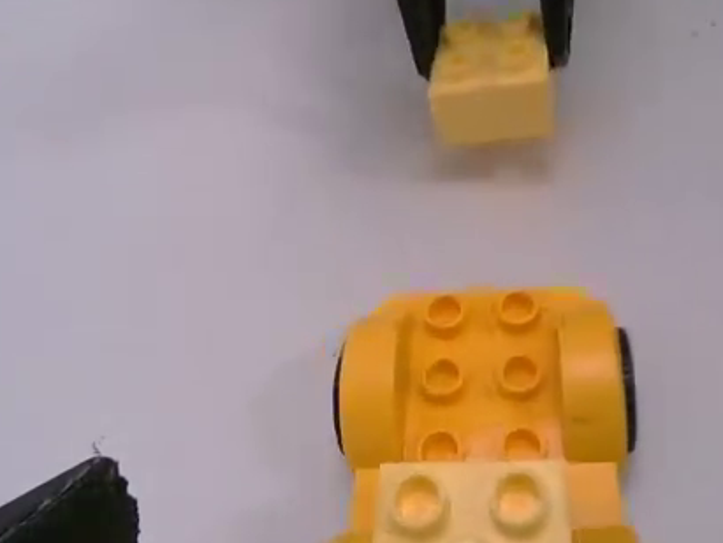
When the spot at pixel 39,227 and the spot at pixel 467,44 are compared by distance to the camera, the closer is the spot at pixel 467,44.
For the spot at pixel 553,410 versus the spot at pixel 365,143, closer to the camera is the spot at pixel 553,410.
Measured from the camera, the closer of the spot at pixel 197,155 and the spot at pixel 477,199 is the spot at pixel 477,199.
